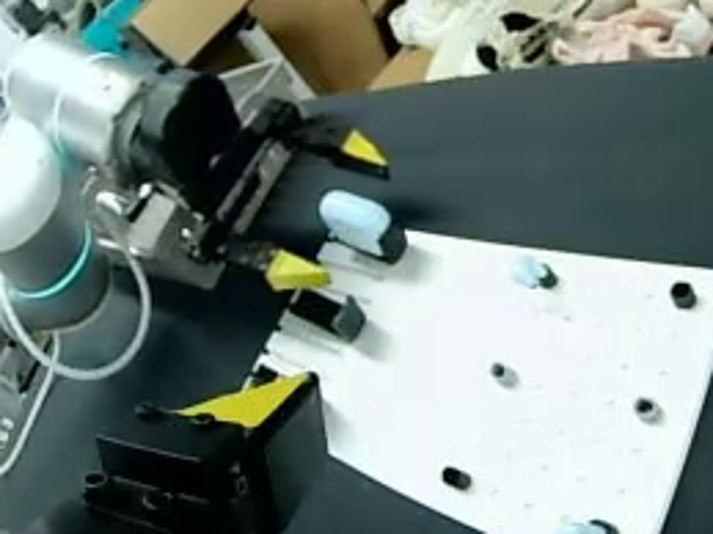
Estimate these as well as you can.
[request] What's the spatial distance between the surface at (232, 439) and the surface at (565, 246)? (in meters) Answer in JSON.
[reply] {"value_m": 0.287}
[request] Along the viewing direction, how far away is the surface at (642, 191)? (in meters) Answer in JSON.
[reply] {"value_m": 0.310}
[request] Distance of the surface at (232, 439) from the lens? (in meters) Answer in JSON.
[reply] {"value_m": 0.079}
